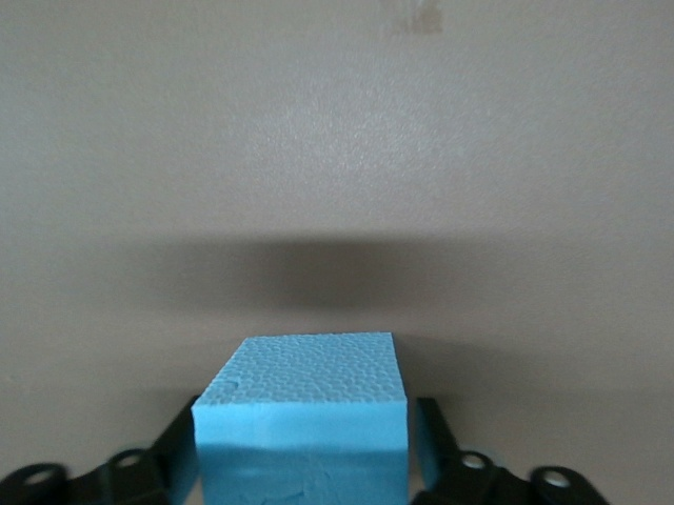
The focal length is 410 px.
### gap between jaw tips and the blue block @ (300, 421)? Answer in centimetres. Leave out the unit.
5.7

